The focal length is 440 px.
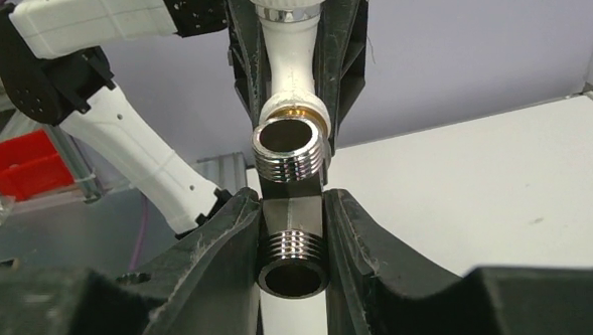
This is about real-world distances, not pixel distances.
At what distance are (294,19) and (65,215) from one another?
2.594ft

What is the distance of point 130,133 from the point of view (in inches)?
19.83

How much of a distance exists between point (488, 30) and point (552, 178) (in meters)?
0.287

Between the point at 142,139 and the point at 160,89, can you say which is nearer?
the point at 142,139

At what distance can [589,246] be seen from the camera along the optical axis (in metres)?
0.603

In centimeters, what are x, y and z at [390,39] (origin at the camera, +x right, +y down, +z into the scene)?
(16.8, -22.9, 76.1)

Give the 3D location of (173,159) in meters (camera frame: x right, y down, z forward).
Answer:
(-0.152, -0.011, 0.540)

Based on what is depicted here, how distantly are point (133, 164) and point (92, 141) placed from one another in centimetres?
5.2

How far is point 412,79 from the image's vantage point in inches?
32.45

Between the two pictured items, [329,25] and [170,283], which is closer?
[170,283]

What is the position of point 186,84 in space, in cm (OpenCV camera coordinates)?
(-19.4, -14.9, 76.4)

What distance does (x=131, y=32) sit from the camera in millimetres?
376

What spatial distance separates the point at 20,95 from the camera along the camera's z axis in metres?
0.452

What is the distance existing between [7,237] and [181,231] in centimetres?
45.3

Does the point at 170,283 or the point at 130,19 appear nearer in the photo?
the point at 170,283

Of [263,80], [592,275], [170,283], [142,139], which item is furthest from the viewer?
[142,139]

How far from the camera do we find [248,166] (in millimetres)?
892

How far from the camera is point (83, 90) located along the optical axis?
1.537ft

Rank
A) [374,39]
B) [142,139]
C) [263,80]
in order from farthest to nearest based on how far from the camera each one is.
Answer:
1. [374,39]
2. [142,139]
3. [263,80]

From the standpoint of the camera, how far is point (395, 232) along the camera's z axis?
675 millimetres

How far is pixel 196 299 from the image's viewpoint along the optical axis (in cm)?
5.4

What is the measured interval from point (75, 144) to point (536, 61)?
2.915 ft

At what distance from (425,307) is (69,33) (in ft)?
1.451
